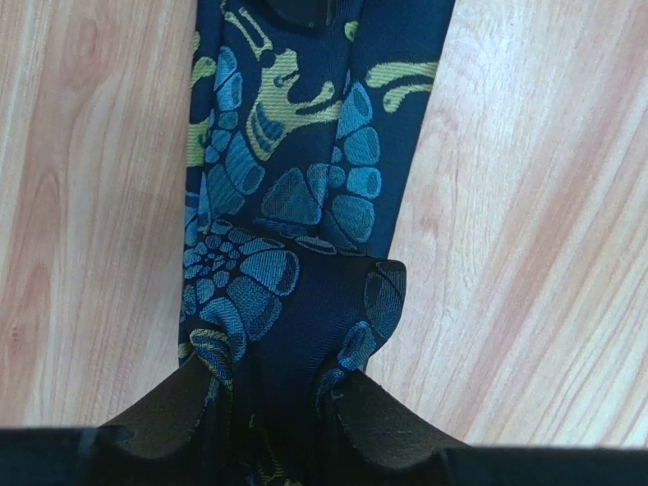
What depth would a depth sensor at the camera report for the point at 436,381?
Approx. 0.166 m.
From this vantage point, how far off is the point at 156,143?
Approx. 0.145 m.
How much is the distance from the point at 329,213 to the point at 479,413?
Approx. 0.081 m.
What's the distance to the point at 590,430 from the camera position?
Approx. 0.173 m.
